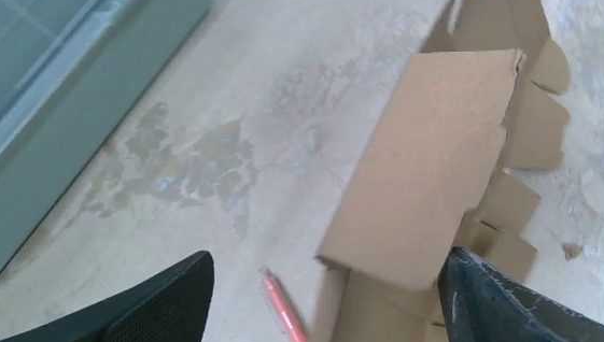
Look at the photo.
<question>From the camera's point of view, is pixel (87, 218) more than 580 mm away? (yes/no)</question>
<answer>no</answer>
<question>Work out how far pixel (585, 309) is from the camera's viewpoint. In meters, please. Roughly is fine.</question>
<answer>That's 0.33 m.</answer>
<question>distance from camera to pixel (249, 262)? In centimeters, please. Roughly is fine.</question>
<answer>About 41 cm from the camera.</answer>
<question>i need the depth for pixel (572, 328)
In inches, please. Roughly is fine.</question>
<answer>Roughly 3 in.</answer>
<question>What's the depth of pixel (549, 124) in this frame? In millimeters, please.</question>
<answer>It's 376 mm away.</answer>
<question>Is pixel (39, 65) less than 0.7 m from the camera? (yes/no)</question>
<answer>yes</answer>
